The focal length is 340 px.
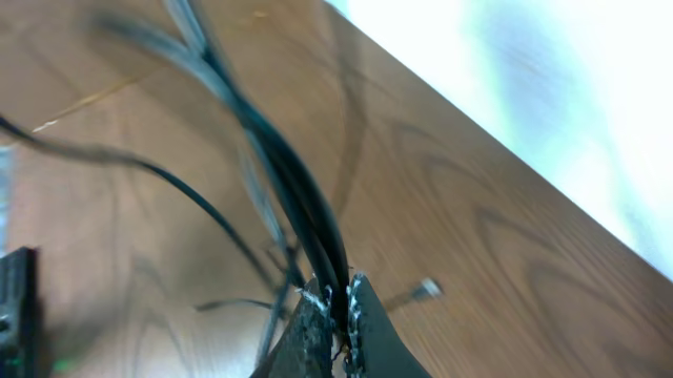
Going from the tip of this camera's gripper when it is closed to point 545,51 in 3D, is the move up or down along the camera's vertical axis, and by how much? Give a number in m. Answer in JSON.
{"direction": "up", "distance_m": 0.180}

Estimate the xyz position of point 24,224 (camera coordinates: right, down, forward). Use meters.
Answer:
(-0.572, 0.069, 0.626)

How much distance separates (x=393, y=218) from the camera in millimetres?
481

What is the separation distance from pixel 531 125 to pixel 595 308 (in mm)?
226

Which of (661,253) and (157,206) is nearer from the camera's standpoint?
(661,253)

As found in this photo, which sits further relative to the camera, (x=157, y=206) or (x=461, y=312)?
(x=157, y=206)

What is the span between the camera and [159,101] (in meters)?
0.743

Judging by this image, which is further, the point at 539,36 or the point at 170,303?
the point at 170,303

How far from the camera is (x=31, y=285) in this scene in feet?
1.776

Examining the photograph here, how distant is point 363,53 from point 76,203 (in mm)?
620

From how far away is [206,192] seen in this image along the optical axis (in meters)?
0.577

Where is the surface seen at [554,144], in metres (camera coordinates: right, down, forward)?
(0.274, -0.053, 0.420)

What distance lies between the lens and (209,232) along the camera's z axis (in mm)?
532

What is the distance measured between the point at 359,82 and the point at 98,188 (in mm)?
530

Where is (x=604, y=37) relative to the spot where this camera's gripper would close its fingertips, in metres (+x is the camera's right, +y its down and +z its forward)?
(0.243, -0.169, 0.208)

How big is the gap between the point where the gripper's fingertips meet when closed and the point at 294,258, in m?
0.396

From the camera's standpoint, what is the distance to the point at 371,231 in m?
0.478

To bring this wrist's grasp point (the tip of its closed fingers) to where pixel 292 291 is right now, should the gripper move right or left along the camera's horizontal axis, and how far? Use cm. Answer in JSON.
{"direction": "left", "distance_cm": 5.4}

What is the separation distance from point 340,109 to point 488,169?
10.70 inches

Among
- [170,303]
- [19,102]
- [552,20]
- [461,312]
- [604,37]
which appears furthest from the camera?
[19,102]

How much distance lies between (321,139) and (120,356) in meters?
0.431

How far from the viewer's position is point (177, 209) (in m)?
0.571

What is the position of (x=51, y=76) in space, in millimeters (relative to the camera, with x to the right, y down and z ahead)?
(-621, -244, 743)

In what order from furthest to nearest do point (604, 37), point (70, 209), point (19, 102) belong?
point (19, 102) → point (70, 209) → point (604, 37)

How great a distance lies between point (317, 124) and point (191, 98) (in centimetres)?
30.7

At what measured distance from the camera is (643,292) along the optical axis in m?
0.373

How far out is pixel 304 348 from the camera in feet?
0.200
